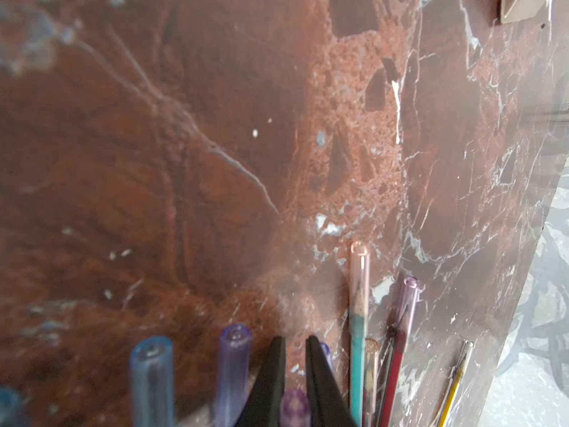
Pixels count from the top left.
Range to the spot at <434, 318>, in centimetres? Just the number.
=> 20.0
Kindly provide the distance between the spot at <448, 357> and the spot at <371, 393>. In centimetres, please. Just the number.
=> 17.0
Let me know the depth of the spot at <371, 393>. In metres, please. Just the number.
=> 0.146
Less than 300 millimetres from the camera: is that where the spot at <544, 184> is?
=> no
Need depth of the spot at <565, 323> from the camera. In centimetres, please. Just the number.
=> 46.9
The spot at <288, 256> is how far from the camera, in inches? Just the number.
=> 3.6
